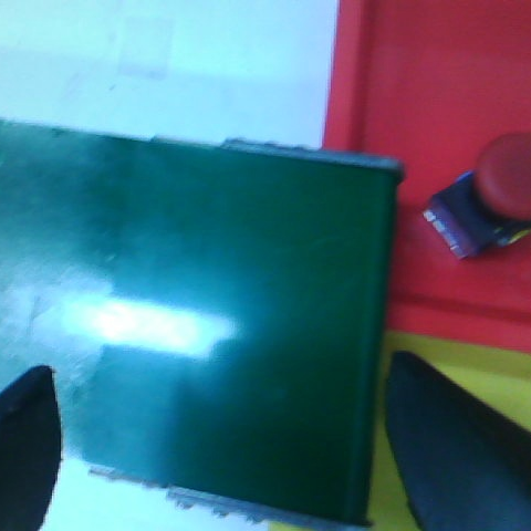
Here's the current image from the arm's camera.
how far left or right do the fingers have to go to be in line with the red tray seen at (441, 100)
(in m) Leave out the unit. Count right as positive.
+0.125
Determine how far the end effector tips are from the red button seen at (508, 194). (in m) Leave out the unit.
0.159
How far is the red tray seen at (441, 100) beyond where the jaws currently end, along the gripper axis? (in m) Leave out the unit.
0.217
What's the image-vertical offset of the red tray seen at (441, 100) from the gripper's line in the wrist camera? (in m) Leave out the unit. Positive means up.
+0.044
